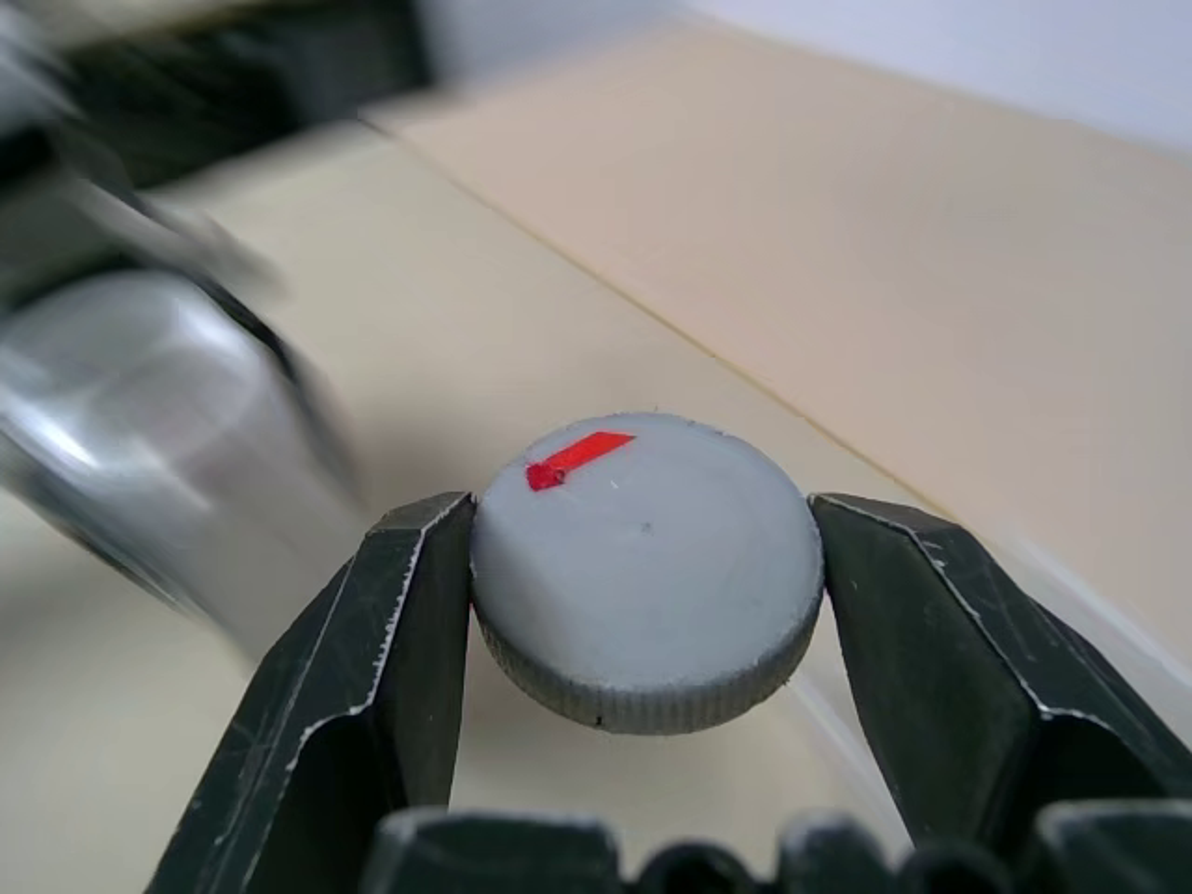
width check, the lid near column 645, row 565 vs 30 millimetres: is it wider
Return a boolean.
true

Could you estimate how far the lid near column 645, row 565 is from the camera? Roughly is fine.
92 millimetres

